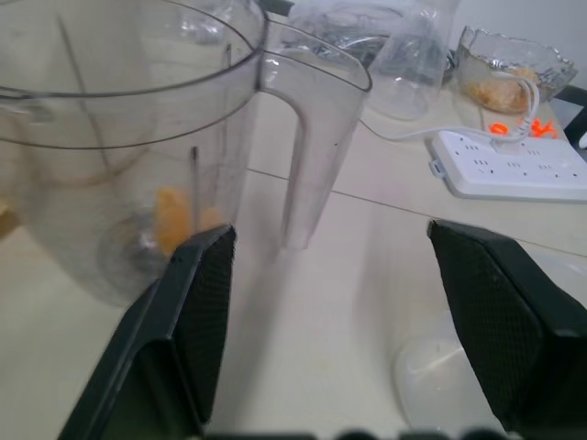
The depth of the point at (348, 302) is 0.274 m.
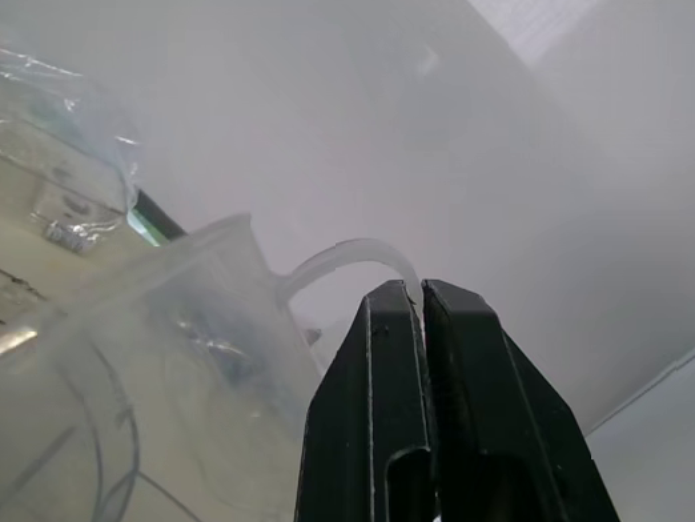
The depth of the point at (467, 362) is 0.069 m.
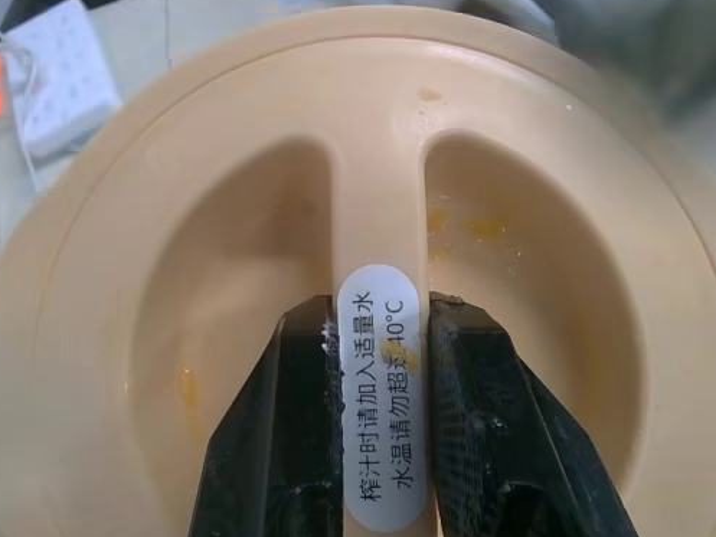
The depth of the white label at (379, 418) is 0.084 m.
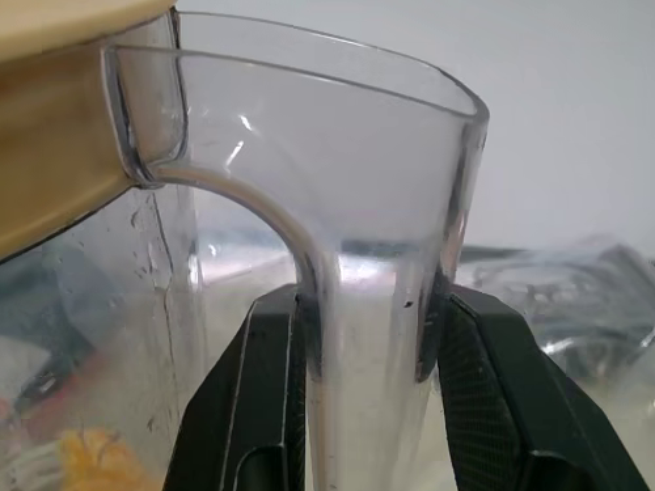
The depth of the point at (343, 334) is 0.086 m.
